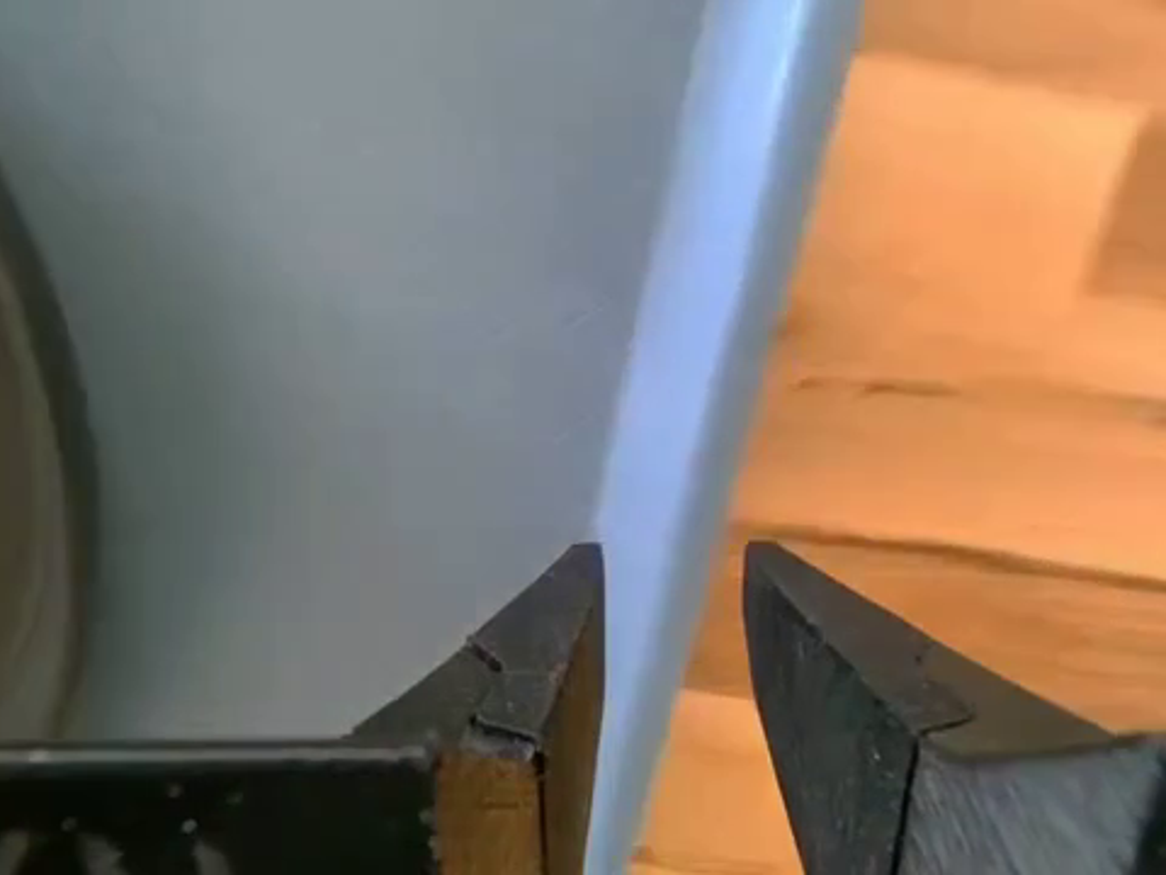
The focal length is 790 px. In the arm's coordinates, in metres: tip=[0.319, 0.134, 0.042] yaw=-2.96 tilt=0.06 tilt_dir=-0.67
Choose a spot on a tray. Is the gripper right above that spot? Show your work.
Tray: pixel (700, 365)
Spot straight below the gripper: (670, 458)
Gap right in the picture ≈ 0.005 m
Gap up in the picture ≈ 0.018 m
Picture right, in the arm's axes = (cos(yaw), sin(yaw)) = (cos(-2.96), sin(-2.96)) = (-0.984, -0.181)
Picture up, in the arm's axes = (-sin(yaw), cos(yaw)) = (0.181, -0.984)
Move = gap right * picture right + gap up * picture up = 0.005 * (-0.984, -0.181) + 0.018 * (0.181, -0.984) = (-0.002, -0.019) m
New position = tip + move = (0.319, 0.134) + (-0.002, -0.019) = (0.317, 0.115) m
Length of the move = sqrt((-0.002)^2 + (-0.019)^2) = 0.019 m
Lined up (within 0.02 m)? 0.019 < 0.02, so yes
